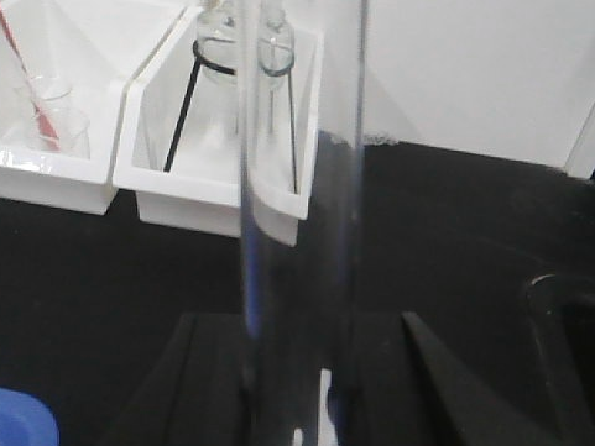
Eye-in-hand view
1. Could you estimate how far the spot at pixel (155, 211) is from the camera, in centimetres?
50.6
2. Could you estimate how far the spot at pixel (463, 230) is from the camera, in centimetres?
56.8
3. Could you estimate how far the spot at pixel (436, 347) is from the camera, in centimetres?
10.0
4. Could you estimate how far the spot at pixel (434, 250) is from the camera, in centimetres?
54.2
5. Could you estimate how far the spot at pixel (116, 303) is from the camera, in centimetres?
44.8
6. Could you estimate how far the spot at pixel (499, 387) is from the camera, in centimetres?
43.8
